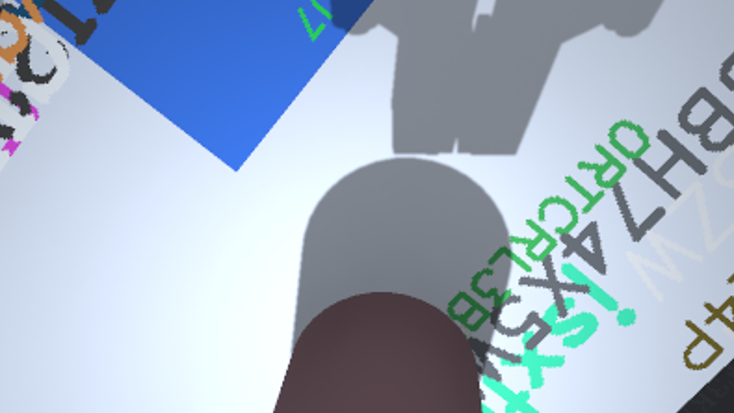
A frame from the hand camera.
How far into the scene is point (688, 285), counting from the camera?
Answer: approx. 175 mm
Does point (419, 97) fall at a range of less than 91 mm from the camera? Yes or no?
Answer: no
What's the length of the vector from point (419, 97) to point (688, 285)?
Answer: approx. 68 mm
